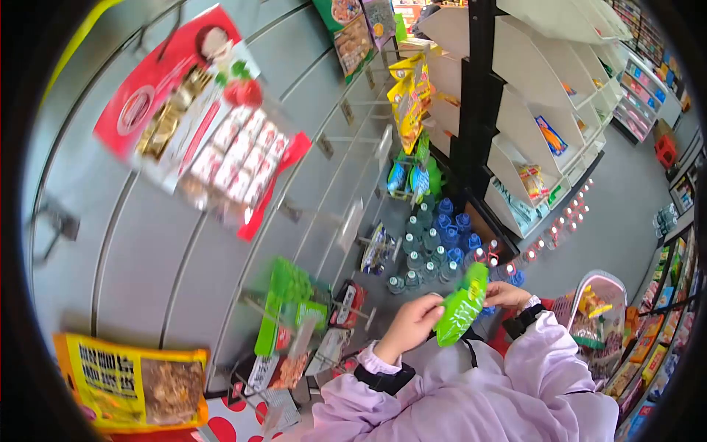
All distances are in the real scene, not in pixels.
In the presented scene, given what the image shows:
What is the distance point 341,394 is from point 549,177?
1056 mm

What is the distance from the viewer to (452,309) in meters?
0.319

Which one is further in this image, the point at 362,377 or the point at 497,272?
the point at 497,272

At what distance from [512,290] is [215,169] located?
0.548 metres

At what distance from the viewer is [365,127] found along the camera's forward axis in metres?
0.511

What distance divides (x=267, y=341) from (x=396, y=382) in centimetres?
21.6

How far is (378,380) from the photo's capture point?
0.896 ft

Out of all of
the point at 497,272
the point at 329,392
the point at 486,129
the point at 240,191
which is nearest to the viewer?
the point at 240,191

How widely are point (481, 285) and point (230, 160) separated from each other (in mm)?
423

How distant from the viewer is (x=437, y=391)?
0.890 ft

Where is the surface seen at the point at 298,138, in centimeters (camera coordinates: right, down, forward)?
(-9.5, -10.8, 29.1)

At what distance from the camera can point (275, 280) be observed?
32.3 cm

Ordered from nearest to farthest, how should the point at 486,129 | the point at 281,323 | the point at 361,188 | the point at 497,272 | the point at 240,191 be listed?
the point at 240,191
the point at 281,323
the point at 361,188
the point at 486,129
the point at 497,272

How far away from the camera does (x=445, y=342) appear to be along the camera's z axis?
13.29 inches

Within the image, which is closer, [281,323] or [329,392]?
[329,392]

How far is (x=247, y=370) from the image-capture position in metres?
0.278

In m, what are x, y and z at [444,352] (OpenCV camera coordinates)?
(0.164, 0.289, 0.399)

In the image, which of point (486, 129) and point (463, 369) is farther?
point (486, 129)

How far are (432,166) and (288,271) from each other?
0.993 m

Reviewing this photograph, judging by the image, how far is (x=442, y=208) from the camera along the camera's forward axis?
121.1 cm

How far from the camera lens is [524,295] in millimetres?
374

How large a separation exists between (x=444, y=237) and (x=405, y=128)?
80.7cm

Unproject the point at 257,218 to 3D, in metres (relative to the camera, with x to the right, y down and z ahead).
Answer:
(-0.138, 0.002, 0.262)
